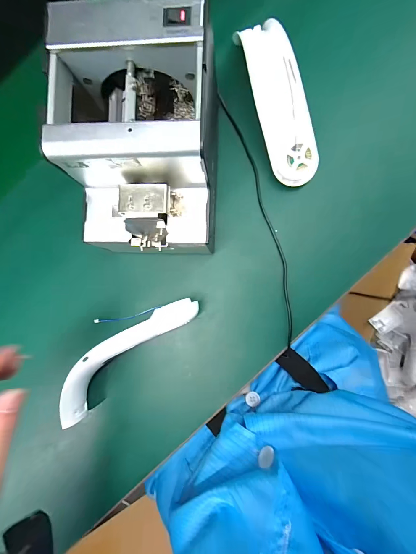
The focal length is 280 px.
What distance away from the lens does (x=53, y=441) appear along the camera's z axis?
357 millimetres

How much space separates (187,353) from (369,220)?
28.8 cm

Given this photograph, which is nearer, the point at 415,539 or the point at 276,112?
the point at 415,539

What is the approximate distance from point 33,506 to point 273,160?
1.643ft

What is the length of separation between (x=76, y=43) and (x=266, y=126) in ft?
0.619

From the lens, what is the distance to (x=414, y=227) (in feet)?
1.059

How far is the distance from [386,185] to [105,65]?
0.329 metres

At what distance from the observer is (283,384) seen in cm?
39.5

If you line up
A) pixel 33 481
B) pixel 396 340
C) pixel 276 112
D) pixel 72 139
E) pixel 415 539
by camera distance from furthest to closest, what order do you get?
1. pixel 396 340
2. pixel 33 481
3. pixel 276 112
4. pixel 72 139
5. pixel 415 539

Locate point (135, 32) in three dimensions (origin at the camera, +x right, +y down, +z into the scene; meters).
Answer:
(-0.054, -0.182, 0.205)

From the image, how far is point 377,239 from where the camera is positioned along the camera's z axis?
35.2 cm

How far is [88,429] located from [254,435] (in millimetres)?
231

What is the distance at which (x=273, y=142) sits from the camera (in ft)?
1.010

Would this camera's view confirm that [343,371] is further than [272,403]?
Yes

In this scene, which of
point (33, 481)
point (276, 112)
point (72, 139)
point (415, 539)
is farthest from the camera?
point (33, 481)

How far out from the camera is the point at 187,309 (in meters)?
0.318

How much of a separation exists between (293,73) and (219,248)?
20.4cm

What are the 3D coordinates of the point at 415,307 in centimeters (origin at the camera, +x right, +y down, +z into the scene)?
(53.2, 7.9, 70.9)

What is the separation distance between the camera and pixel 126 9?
0.679 ft

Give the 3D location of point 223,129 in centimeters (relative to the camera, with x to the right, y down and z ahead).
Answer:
(1.9, -18.4, 34.4)

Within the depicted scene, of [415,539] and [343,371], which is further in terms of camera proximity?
[343,371]

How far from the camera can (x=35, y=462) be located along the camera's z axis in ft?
1.145

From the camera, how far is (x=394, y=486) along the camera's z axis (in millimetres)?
202
